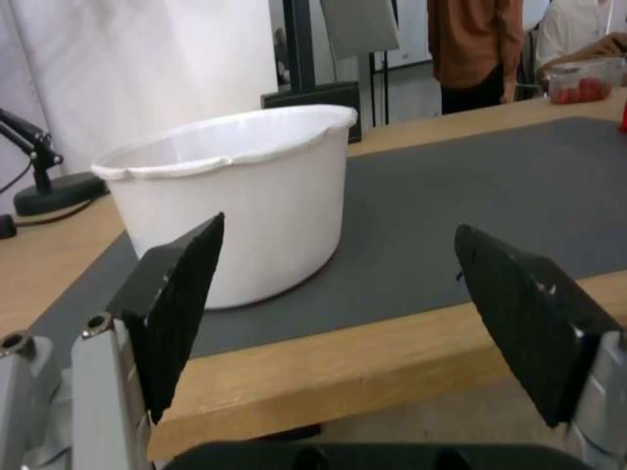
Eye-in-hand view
For this image, determine the depth of the point at (x=21, y=69).
[A] 66.7cm
[B] 134.6cm
Answer: A
Tell me the distance from the viewpoint to the point at (x=81, y=236).
[A] 43.5cm
[B] 11.7cm
[C] 83.8cm
[D] 22.6cm
Answer: A
What's the z-distance of the point at (x=28, y=25) from the camera?
[A] 100.8cm
[B] 67.0cm
[C] 151.7cm
Answer: B
Give me the range from the camera to the point at (x=352, y=195).
[A] 95.7cm
[B] 63.5cm
[C] 42.1cm
[D] 144.3cm
Answer: C
distance camera the point at (x=396, y=211)
[A] 21.4cm
[B] 36.0cm
Answer: B
